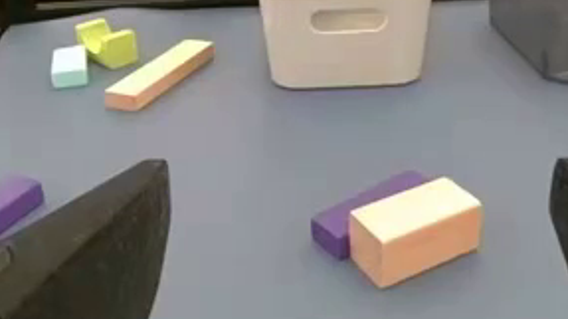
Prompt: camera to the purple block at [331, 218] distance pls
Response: approximately 334 mm

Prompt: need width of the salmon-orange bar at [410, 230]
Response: approximately 40 mm

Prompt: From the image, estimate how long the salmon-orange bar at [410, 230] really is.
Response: approximately 69 mm

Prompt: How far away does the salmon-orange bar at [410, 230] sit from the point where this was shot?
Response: approximately 305 mm

